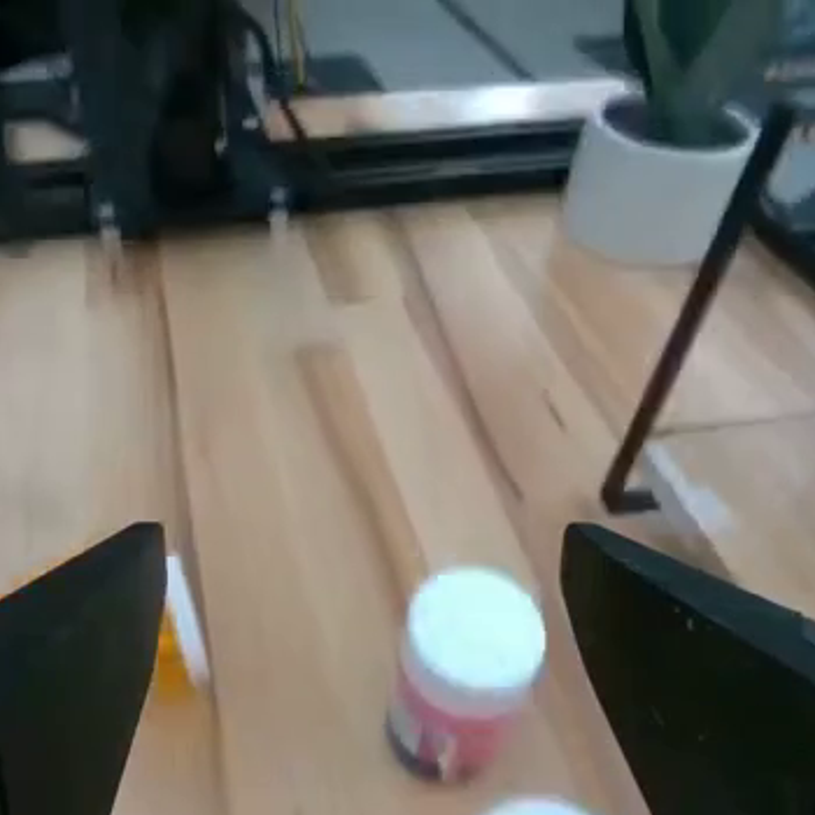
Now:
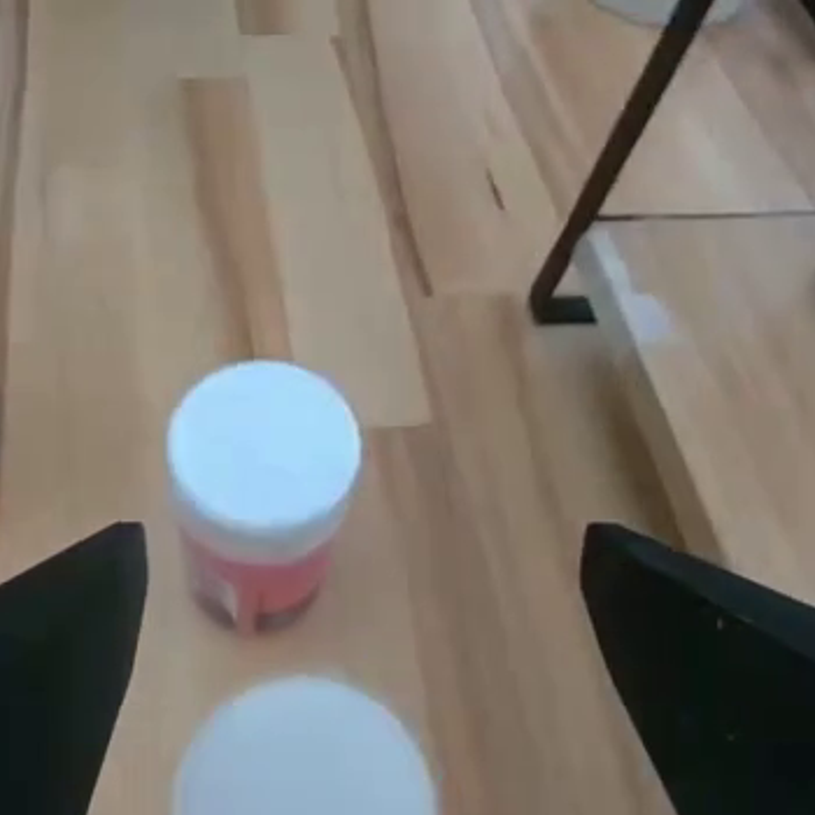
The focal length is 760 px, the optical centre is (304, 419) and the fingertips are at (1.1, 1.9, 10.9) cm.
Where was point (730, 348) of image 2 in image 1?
[773, 525]
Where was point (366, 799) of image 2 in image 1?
out of view
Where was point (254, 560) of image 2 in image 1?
[472, 716]
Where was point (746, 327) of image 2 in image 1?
[782, 508]
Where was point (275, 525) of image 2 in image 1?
[492, 687]
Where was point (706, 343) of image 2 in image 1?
[755, 523]
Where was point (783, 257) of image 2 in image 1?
[800, 451]
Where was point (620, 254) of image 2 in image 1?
[672, 459]
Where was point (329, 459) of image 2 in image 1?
[521, 640]
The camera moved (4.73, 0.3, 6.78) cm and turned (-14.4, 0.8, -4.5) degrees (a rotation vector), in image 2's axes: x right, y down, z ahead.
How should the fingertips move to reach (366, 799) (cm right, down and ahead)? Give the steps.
In image 1: out of view, so can't triangulate
Depth: about 12.8 cm
Right of the camera = (x - centre x) * depth / focal length = (366 - 304) * 12.8 / 760 = 1.0 cm
Down from the camera = (y - centre y) * depth / focal length = (799 - 419) * 12.8 / 760 = 6.4 cm
From the fingertips = (right, down, depth) - fingertips = (1.0, 6.4, 12.8) - (1.1, 1.9, 10.9) = (-0.1, 4.5, 1.9) cm
Between the fingers? no
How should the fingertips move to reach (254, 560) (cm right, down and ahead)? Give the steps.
In image 1: (472, 716)
Lens distortion: small
Corrected for the turn = (472, 716) rotated by (14.4, -0.8, 4.5) degrees = (436, 522)
Parallax in x = 436 - 254 = 182 px
Pixels from centre = 436 - 304 = 132 px
Depth = (focal length * move right - pixels from centre * move ahead) / parallax = (760 * 4.73 - 132 * 6.78) / 182 = (3594.8 - 894.96) / 182 = 2699.84 / 182 = 14.8 cm
Right of the camera = (x - centre x) * depth / focal length = (254 - 304) * 14.8 / 760 = -1.0 cm
Down from the camera = (y - centre y) * depth / focal length = (560 - 419) * 14.8 / 760 = 2.7 cm
From the fingertips = (right, down, depth) - fingertips = (-1.0, 2.7, 14.8) - (1.1, 1.9, 10.9) = (-2.1, 0.8, 3.9) cm
Between the fingers? no
